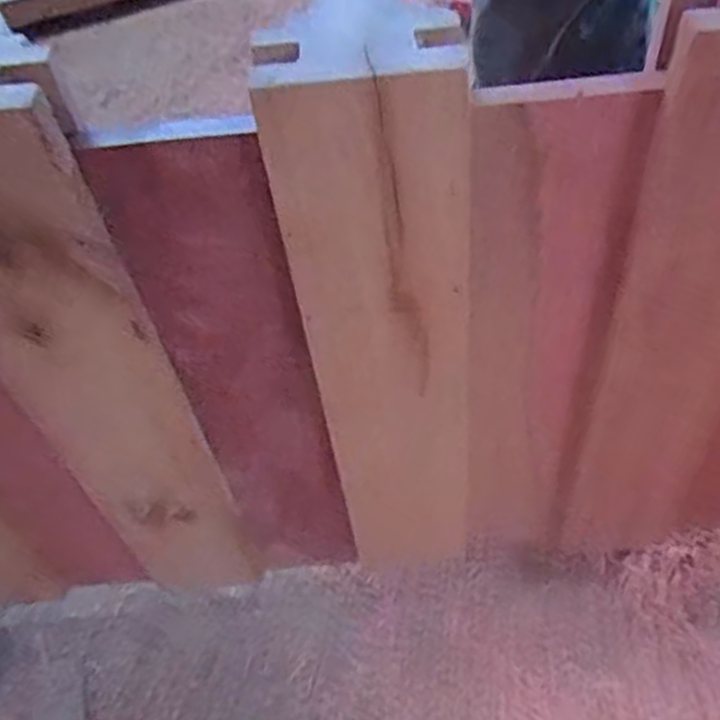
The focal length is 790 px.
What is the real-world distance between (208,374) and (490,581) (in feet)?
1.189

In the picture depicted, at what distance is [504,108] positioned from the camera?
11.52 inches

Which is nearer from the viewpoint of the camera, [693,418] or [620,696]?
[693,418]

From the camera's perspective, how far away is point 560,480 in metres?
0.475

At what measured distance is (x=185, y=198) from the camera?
32.0cm

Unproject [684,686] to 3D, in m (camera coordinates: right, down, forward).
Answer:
(0.250, 0.252, 0.576)

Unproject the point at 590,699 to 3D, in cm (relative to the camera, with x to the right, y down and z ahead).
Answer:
(17.8, 26.3, 58.0)

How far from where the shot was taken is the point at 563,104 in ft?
0.966

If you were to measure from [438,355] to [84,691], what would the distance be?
1.506ft

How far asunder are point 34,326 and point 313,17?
175mm

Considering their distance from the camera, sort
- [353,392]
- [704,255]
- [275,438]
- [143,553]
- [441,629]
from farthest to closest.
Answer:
[441,629]
[143,553]
[275,438]
[353,392]
[704,255]

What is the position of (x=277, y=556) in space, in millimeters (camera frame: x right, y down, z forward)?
(-58, 140, 555)

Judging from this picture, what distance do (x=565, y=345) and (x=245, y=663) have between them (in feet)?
1.349

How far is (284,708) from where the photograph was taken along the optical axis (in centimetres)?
61.0

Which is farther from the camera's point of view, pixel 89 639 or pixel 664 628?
pixel 89 639

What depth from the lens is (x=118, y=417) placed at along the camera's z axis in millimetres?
398

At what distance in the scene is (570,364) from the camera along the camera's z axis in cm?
39.4

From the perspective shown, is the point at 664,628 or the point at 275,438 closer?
the point at 275,438

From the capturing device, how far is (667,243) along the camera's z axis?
33.3 centimetres

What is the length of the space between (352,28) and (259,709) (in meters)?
0.516

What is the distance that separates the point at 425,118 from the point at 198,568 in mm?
368

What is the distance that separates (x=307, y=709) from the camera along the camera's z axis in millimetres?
607

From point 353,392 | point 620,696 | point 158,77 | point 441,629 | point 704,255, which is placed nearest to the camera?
point 704,255
